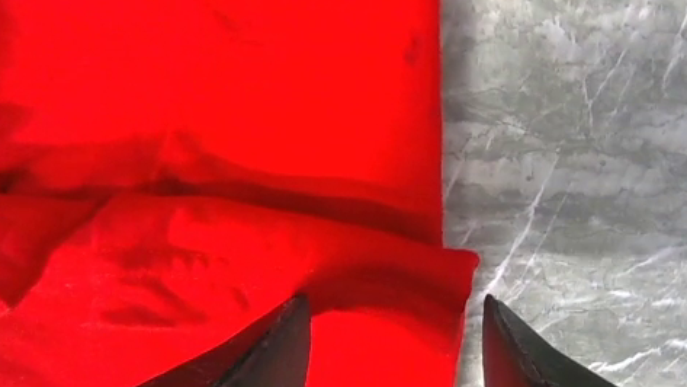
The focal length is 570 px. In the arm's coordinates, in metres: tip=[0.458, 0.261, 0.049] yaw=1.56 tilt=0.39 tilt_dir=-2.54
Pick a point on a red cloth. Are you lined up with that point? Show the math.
Red cloth: at (190, 111)
Going straight down, the gripper lands at: (405, 282)
Offset right in the image ≈ -0.061 m
Offset up in the image ≈ 0.042 m
Image right, in the arm's axes = (cos(yaw), sin(yaw)) = (cos(1.56), sin(1.56)) = (0.011, 1.000)
Image up, in the arm's axes = (-sin(yaw), cos(yaw)) = (-1.000, 0.011)
Move = offset right × image right + offset up × image up = -0.061 × (0.011, 1.000) + 0.042 × (-1.000, 0.011) = (-0.043, -0.061) m
Target = tip + move = (0.458, 0.261) + (-0.043, -0.061) = (0.415, 0.200) m
Distance to move = √((-0.043)² + (-0.061)²) = 0.075 m
Lined up (within 0.02 m)? 0.075 ≥ 0.02, so no
